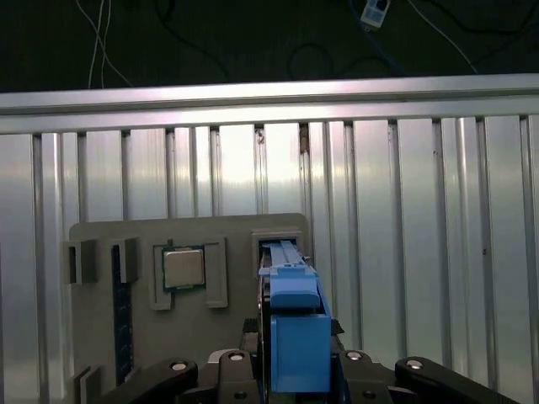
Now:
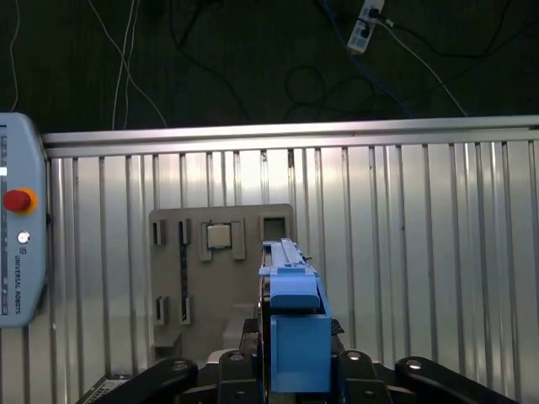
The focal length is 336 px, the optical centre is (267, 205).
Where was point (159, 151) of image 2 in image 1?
[88, 127]
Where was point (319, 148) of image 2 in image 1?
[351, 121]
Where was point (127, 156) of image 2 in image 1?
[35, 134]
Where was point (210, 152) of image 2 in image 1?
[172, 128]
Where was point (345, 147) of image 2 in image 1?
[393, 120]
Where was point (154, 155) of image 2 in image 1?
[80, 133]
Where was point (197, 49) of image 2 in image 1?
[184, 24]
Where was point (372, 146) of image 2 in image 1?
[438, 119]
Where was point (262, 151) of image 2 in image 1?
[257, 126]
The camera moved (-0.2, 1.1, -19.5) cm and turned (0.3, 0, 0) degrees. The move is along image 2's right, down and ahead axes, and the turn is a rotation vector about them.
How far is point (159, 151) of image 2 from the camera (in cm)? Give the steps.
In image 1: (88, 127)
Lens distortion: small
With the camera's turn undone = (88, 127) rotated by (-0.3, 0, 0) degrees = (88, 129)
Parallax in x = 88 - 159 = -71 px
Pixels from centre = 88 - 267 = -179 px
Depth = (focal length · move right - pixels from centre · move ahead) / parallax = (336 · (-0.2) - (-179) · (-19.5)) / (-71) = (-67.2 - 3490.5) / (-71) = -3557.7 / (-71) = 50.1 cm
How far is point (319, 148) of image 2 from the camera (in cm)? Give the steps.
In image 1: (351, 121)
Lens distortion: small
With the camera's turn undone = (351, 121) rotated by (-0.3, 0, 0) degrees = (351, 123)
Parallax in x = 351 - 319 = 32 px
Pixels from centre = 351 - 267 = 84 px
Depth = (focal length · move right - pixels from centre · move ahead) / parallax = (336 · (-0.2) - 84 · (-19.5)) / 32 = (-67.2 - (-1638)) / 32 = 1570.8 / 32 = 49.1 cm
